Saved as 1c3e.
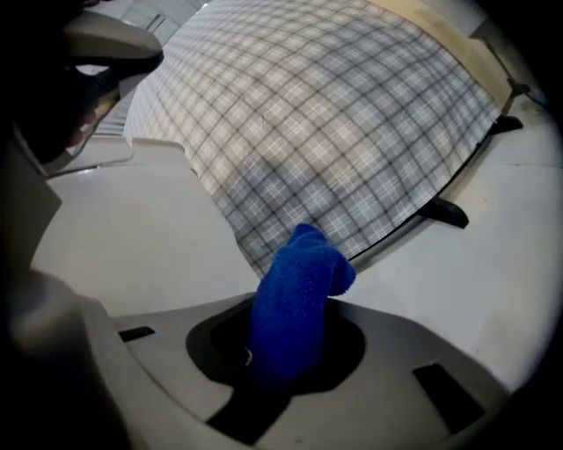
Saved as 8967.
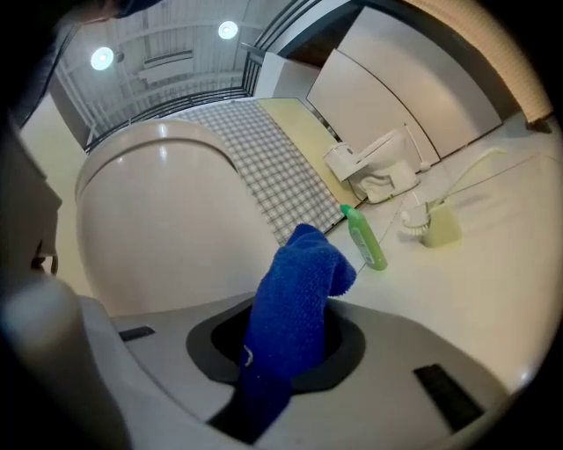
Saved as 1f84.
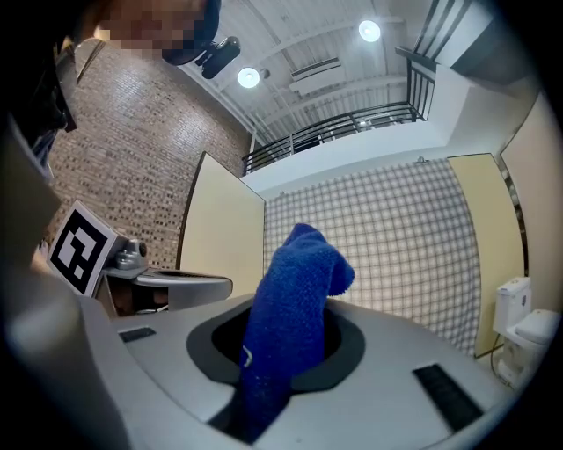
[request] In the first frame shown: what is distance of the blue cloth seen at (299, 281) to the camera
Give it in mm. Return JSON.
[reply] {"estimate_mm": 71}
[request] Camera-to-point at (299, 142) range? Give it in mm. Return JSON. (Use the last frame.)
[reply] {"estimate_mm": 2366}
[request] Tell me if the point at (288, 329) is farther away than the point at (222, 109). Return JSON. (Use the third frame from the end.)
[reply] {"estimate": false}
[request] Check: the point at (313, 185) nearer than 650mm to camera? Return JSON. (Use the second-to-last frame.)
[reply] {"estimate": false}
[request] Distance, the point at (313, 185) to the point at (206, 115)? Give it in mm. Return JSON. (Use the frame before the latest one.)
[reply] {"estimate_mm": 1140}
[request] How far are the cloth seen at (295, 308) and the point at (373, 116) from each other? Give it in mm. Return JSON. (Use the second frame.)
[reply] {"estimate_mm": 1611}
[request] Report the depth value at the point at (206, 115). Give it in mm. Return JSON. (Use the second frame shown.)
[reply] {"estimate_mm": 885}
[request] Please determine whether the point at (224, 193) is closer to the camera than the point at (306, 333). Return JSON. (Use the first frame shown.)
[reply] {"estimate": false}
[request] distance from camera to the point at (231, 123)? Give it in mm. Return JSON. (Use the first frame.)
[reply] {"estimate_mm": 316}
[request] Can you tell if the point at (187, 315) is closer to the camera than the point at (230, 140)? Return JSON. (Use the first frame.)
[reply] {"estimate": true}
